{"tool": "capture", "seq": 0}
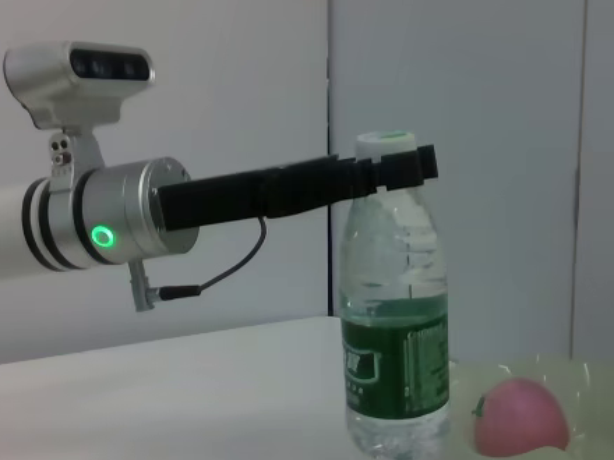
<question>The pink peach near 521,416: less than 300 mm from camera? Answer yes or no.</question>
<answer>no</answer>
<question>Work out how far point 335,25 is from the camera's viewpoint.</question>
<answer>approximately 988 mm</answer>
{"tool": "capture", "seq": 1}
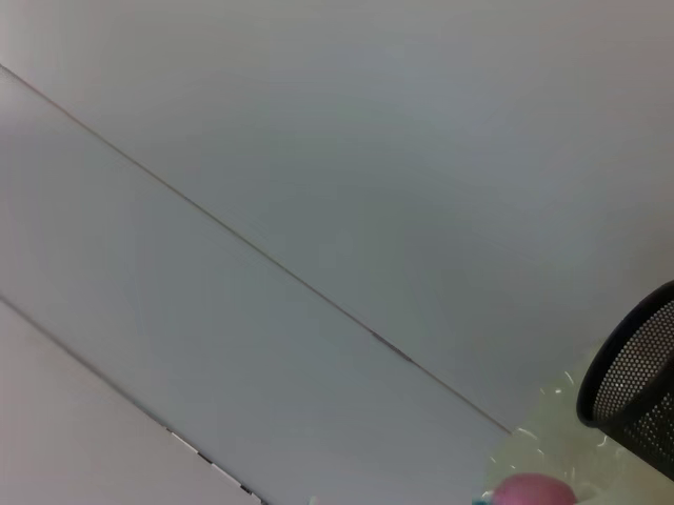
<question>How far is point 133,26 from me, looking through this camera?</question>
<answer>approximately 565 mm</answer>
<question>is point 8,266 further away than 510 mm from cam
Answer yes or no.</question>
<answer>yes</answer>
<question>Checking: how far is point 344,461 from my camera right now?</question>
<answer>approximately 758 mm</answer>
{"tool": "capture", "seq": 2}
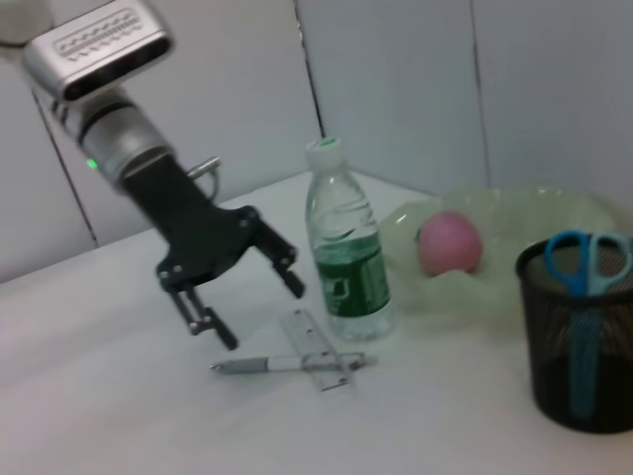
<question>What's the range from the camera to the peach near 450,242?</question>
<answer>approximately 573 mm</answer>
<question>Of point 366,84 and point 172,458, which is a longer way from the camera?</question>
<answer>point 366,84</answer>
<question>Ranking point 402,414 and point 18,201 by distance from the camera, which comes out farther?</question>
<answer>point 18,201</answer>
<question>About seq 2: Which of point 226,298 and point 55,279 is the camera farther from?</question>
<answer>point 55,279</answer>
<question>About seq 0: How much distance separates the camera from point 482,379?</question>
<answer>approximately 649 mm</answer>
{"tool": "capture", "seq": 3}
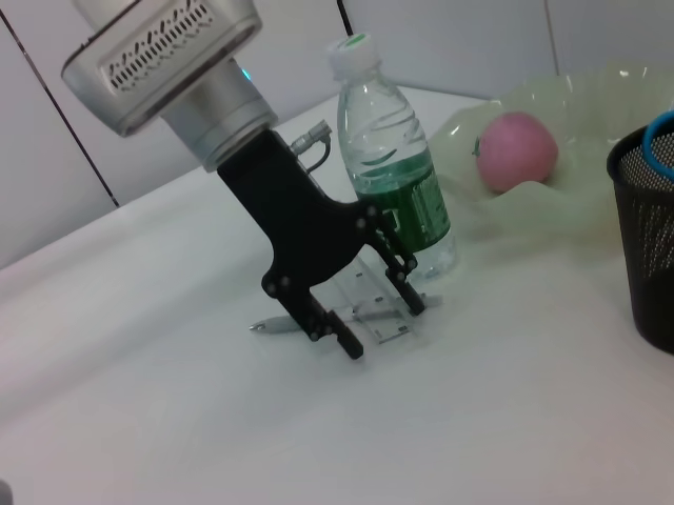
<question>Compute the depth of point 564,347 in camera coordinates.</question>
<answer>approximately 378 mm</answer>
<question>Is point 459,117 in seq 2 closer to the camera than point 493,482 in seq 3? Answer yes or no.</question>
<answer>no</answer>
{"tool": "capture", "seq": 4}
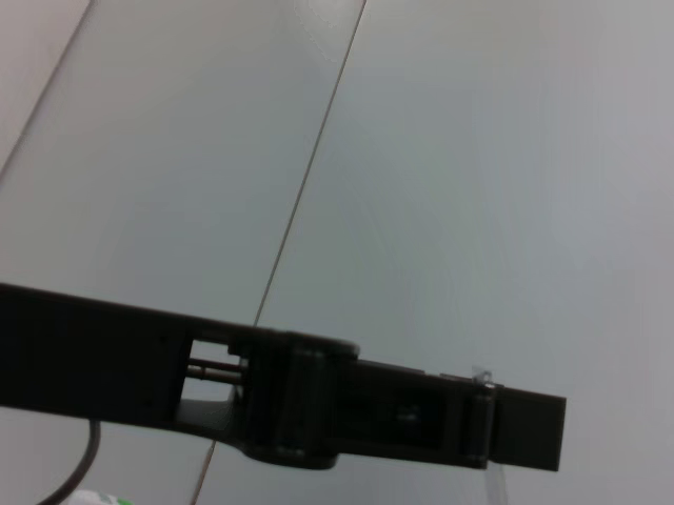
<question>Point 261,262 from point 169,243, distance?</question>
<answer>approximately 110 mm</answer>
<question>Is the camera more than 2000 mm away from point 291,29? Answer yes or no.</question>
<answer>no</answer>
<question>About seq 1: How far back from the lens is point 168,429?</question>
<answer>approximately 898 mm</answer>
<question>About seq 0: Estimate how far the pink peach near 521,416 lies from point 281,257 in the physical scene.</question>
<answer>approximately 498 mm</answer>
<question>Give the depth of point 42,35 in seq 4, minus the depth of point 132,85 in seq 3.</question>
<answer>473 mm</answer>
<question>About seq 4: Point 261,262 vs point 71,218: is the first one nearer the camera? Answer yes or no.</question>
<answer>yes</answer>
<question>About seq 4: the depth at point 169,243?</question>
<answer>approximately 646 mm</answer>
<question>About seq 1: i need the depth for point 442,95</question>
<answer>approximately 466 mm</answer>
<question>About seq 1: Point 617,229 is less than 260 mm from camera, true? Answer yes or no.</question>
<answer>no</answer>
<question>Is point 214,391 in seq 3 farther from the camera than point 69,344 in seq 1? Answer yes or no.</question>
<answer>no</answer>
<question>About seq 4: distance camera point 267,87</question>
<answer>approximately 687 mm</answer>
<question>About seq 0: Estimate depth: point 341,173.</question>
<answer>approximately 444 mm</answer>
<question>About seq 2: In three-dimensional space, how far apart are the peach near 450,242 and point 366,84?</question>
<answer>approximately 364 mm</answer>
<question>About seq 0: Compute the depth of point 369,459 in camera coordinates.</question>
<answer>approximately 616 mm</answer>
